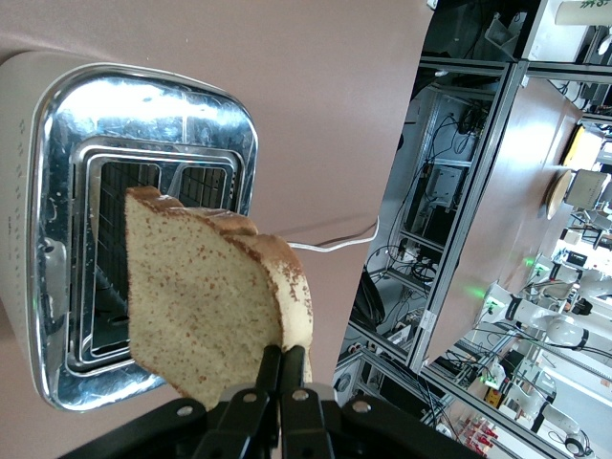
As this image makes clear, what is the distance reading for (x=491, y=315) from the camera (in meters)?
1.874

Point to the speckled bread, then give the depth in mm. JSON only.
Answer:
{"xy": [202, 306], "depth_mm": 176}

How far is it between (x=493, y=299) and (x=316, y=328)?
4.508 ft

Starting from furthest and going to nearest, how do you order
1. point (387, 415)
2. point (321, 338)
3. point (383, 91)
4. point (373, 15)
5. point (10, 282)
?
1. point (321, 338)
2. point (383, 91)
3. point (373, 15)
4. point (10, 282)
5. point (387, 415)

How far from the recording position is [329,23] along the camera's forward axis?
527mm

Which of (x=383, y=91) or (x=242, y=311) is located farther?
(x=383, y=91)

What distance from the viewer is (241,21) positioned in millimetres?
433

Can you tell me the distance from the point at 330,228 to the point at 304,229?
70mm

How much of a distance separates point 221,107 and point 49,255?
141mm

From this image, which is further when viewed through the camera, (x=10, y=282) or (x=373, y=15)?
(x=373, y=15)

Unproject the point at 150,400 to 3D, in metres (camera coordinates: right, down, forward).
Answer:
(-0.235, 0.252, 0.547)

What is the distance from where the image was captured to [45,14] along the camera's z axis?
308 mm

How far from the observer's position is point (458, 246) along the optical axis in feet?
4.386

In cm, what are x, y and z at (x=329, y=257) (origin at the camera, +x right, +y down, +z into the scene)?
(4.2, 5.3, 73.6)

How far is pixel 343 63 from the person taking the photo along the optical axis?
1.883 ft

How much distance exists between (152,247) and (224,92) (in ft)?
0.417

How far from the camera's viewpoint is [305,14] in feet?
1.616

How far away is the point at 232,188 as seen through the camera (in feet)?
0.952
